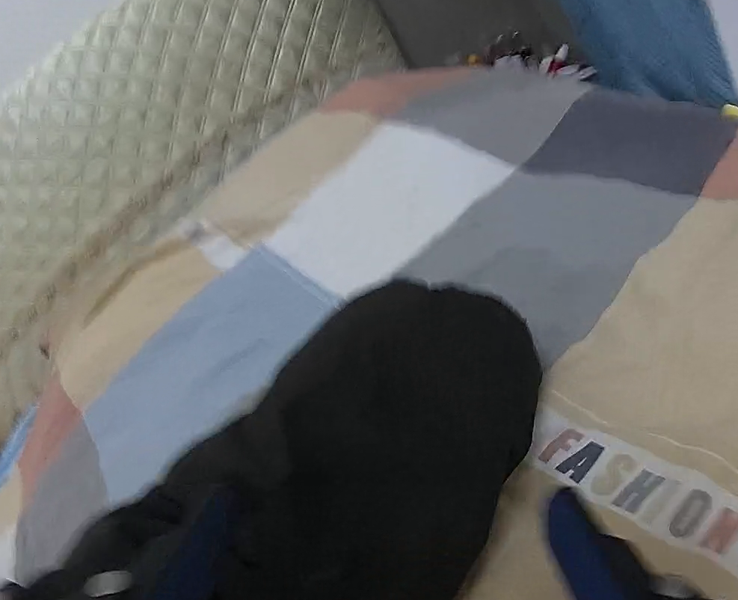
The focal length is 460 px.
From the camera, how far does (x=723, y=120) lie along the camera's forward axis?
0.318 m

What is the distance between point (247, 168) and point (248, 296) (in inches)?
8.39

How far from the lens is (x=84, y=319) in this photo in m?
0.515

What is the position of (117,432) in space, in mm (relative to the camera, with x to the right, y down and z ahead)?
(-250, 120, 390)

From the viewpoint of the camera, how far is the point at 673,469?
14.7 cm

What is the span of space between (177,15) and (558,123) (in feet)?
2.129

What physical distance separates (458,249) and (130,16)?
0.722 meters

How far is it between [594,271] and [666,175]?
128mm

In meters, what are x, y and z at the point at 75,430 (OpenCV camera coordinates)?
(-0.332, 0.132, 0.426)

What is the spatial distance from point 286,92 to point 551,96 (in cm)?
47.1

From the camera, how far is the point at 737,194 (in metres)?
0.244

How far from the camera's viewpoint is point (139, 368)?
1.410 feet

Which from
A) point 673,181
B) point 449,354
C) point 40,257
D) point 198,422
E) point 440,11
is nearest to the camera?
point 449,354

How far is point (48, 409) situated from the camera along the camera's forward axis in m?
0.481

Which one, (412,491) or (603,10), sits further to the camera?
(603,10)

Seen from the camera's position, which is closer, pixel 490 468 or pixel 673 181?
pixel 490 468

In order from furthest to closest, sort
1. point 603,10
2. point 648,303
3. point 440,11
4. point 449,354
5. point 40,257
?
point 440,11 > point 40,257 > point 603,10 > point 648,303 > point 449,354

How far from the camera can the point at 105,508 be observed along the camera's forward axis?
0.324m

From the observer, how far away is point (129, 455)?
35.8 cm

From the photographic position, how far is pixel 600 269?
0.853 feet

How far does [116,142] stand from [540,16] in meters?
0.954

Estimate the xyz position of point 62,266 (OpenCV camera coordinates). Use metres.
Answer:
(-0.540, -0.079, 0.684)

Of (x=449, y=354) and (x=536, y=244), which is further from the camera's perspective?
(x=536, y=244)
